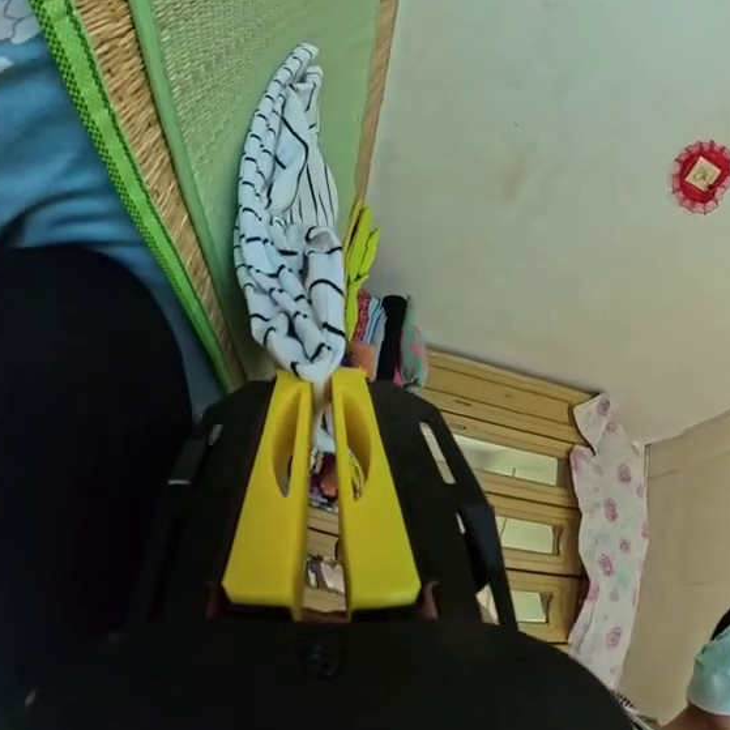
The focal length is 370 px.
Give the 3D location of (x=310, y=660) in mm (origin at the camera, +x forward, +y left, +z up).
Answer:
(45, 7, -45)

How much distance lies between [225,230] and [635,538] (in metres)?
2.32

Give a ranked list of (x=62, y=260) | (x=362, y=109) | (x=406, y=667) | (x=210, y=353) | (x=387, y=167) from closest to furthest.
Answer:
(x=406, y=667)
(x=62, y=260)
(x=210, y=353)
(x=362, y=109)
(x=387, y=167)

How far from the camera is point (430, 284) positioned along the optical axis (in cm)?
157.0

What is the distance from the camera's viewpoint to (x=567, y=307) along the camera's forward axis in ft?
4.88

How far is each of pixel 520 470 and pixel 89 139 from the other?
200.7cm

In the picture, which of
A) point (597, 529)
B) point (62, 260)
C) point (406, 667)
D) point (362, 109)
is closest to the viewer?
point (406, 667)

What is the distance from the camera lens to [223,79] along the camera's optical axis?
159 mm

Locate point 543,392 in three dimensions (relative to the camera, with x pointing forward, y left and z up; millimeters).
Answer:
(1948, -1010, -143)

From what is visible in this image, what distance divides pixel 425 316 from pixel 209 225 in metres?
1.63

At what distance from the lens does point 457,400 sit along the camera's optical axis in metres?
1.85

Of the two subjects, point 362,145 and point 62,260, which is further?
point 362,145

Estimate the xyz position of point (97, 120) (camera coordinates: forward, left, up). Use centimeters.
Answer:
(9.0, 9.1, 8.9)

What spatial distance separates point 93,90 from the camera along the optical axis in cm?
8.3

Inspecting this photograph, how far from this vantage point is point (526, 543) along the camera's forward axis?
162.3 cm

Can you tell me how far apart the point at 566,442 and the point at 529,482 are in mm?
317

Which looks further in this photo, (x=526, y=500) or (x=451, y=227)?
(x=526, y=500)

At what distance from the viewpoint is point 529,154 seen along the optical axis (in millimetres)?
953

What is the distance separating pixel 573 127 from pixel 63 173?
1.18 meters

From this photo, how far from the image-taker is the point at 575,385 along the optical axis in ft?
6.54

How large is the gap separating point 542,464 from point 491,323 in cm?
79.8

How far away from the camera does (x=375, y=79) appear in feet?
2.31

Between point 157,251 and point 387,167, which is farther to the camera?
point 387,167
